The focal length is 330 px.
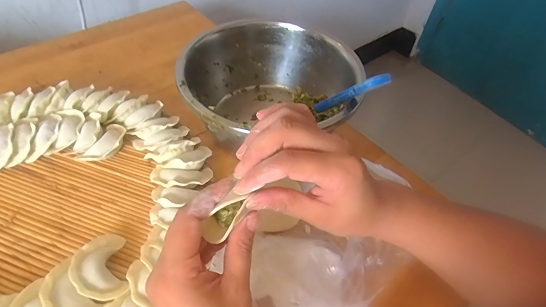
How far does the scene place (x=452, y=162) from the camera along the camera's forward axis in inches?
58.23

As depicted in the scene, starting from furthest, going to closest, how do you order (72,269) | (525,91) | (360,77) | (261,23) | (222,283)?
(525,91)
(261,23)
(360,77)
(72,269)
(222,283)

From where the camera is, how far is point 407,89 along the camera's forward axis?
1.525 meters

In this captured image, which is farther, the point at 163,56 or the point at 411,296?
the point at 163,56

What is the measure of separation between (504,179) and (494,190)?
5.8 cm

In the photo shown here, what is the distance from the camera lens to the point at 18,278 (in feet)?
0.959

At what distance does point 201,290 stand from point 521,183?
1.553m

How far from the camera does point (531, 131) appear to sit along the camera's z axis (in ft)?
4.281

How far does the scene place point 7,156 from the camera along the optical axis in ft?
1.199

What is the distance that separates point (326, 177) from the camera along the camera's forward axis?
8.28 inches

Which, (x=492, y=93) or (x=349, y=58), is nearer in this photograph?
(x=349, y=58)

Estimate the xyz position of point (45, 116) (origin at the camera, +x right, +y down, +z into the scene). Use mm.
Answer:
(-282, -46, 405)

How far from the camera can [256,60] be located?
48.2 centimetres

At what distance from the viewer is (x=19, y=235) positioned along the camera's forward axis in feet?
1.049

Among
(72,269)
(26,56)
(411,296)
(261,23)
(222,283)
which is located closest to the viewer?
(222,283)

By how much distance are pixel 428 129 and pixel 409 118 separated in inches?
3.87

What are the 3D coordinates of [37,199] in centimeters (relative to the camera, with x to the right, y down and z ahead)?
(-24.8, 4.9, 34.4)

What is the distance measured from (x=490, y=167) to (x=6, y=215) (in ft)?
5.306

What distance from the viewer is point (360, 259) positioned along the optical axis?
0.308m

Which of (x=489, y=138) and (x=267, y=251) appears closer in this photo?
(x=267, y=251)

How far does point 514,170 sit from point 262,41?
4.478ft

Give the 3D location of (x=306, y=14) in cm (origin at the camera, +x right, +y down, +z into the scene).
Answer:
(17.0, -70.2, 164.3)

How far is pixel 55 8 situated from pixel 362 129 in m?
1.321
